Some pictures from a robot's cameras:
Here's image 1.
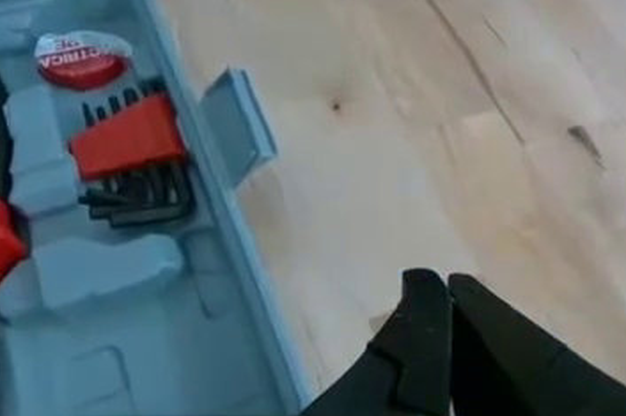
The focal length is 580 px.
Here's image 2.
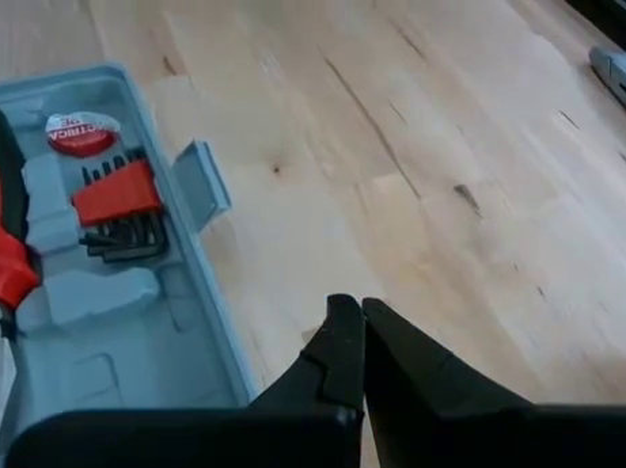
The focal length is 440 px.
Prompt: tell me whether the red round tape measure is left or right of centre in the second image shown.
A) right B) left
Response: B

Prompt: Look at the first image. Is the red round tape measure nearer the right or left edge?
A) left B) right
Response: A

